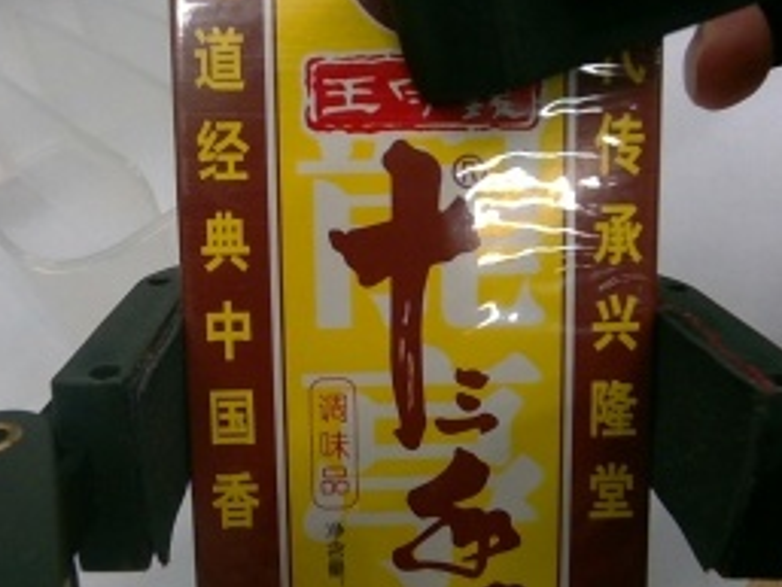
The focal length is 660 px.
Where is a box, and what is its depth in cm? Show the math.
Pixel: (418, 241)
Opposite edges: (184, 272), (652, 272)
Size in pixels = 652 - 184 = 468 px
Actual size ≈ 5.4 cm
Distance = focal length * actual size / size in pixels = 660 * 5.4 / 468 = 7.6 cm
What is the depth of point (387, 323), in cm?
7.6
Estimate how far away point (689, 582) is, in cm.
15.6
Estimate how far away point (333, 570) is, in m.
0.079
